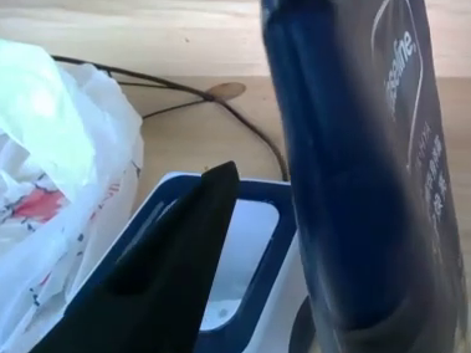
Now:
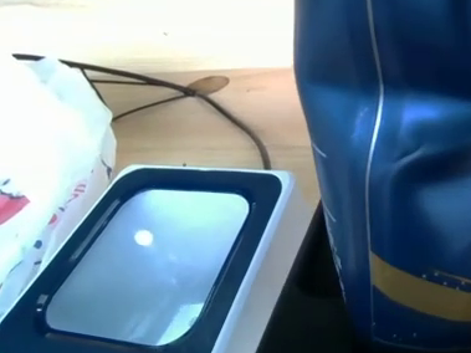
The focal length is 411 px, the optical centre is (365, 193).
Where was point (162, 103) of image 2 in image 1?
[182, 107]
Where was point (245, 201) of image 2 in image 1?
[275, 209]
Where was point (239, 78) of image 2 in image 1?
[255, 86]
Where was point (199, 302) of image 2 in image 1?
[237, 298]
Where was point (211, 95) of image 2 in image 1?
[229, 101]
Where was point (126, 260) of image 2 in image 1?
hidden
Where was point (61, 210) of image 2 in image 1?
[99, 207]
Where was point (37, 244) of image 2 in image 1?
[80, 237]
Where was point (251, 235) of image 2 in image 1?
[282, 239]
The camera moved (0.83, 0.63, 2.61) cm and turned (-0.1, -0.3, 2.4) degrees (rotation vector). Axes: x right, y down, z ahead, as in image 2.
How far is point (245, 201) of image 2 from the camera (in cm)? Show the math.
Match in image 1: (275, 209)
Lens distortion: small
Corrected for the turn = (275, 209) rotated by (0.1, 0.3, -2.4) degrees = (278, 212)
Parallax in x = 278 - 245 = 33 px
Pixels from centre = 278 - 365 = -87 px
Depth = (focal length * move right - pixels from centre * move ahead) / parallax = (411 * 0.83 - (-87) * 2.61) / 33 = (341.13 - (-227.07)) / 33 = 568.2 / 33 = 17.2 cm
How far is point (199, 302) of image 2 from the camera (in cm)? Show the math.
Match in image 1: (237, 298)
Lens distortion: small
Corrected for the turn = (237, 298) rotated by (0.1, 0.3, -2.4) degrees = (244, 302)
Parallax in x = 244 - 199 = 45 px
Pixels from centre = 244 - 365 = -121 px
Depth = (focal length * move right - pixels from centre * move ahead) / parallax = (411 * 0.83 - (-121) * 2.61) / 45 = (341.13 - (-315.81)) / 45 = 656.94 / 45 = 14.6 cm
